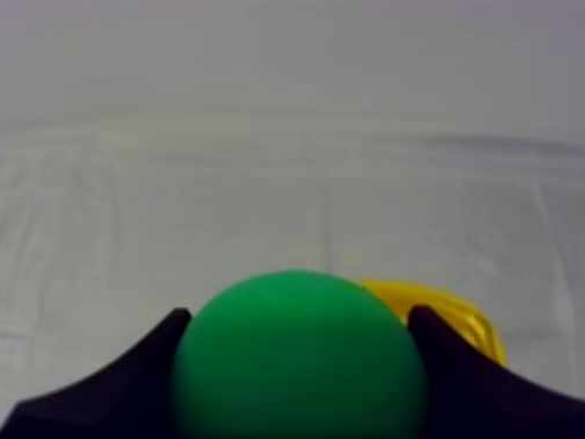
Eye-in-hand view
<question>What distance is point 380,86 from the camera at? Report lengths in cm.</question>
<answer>Maybe 43.2 centimetres.</answer>
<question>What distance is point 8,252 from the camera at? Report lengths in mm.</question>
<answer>Estimated at 350 millimetres.</answer>
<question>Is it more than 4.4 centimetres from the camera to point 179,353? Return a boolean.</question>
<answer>True</answer>
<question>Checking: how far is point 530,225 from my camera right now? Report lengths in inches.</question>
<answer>16.1 inches or so.</answer>
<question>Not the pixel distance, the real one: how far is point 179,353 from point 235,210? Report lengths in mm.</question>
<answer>Roughly 293 millimetres.</answer>
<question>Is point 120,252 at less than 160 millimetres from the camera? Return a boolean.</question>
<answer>False</answer>
